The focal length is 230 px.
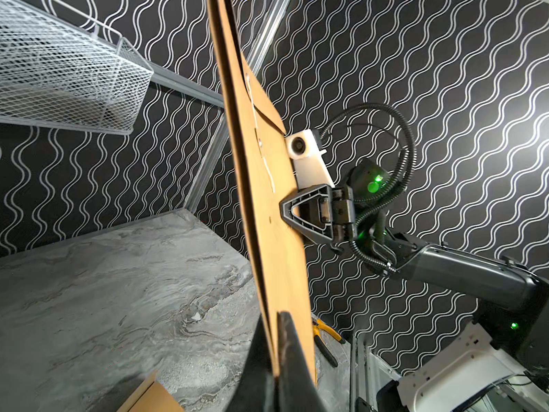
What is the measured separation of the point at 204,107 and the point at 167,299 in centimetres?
52.1

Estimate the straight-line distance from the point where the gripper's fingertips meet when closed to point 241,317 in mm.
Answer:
559

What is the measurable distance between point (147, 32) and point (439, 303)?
963 millimetres

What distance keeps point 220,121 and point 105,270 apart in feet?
1.79

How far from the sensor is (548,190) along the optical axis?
21.13 inches

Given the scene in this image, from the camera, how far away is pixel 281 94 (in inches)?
29.58

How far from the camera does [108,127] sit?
34.9cm

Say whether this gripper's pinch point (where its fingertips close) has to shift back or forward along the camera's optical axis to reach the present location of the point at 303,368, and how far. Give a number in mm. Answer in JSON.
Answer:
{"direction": "back", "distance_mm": 31}

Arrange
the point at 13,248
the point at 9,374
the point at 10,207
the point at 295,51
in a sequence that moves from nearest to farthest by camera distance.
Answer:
the point at 9,374 < the point at 10,207 < the point at 13,248 < the point at 295,51

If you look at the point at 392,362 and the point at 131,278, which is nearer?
the point at 131,278

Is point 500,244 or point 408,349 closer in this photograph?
point 500,244

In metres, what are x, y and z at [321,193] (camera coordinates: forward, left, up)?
(0.281, -0.058, 0.016)

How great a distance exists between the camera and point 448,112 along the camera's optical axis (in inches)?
22.79

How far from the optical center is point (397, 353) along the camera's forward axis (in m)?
0.74

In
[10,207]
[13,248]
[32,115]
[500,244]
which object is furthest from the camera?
[500,244]

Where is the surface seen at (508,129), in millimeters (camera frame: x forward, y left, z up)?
(540, -567, 173)

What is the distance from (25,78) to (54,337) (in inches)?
14.11

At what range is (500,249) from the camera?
0.59 meters

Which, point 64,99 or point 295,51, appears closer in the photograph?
point 64,99

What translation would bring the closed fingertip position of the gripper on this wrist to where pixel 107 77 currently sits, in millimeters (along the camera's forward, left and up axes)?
(211, 228, 210)

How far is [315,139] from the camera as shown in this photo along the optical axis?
12.47 inches

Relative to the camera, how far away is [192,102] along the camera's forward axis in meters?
0.66

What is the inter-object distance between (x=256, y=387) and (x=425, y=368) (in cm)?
53.4

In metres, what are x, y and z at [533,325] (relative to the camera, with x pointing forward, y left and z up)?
(0.319, -0.357, -0.154)

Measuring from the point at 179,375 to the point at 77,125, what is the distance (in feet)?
1.36

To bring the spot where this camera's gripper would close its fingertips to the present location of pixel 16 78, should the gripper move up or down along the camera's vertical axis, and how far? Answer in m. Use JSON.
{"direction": "up", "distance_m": 0.171}

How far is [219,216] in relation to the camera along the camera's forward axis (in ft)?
3.02
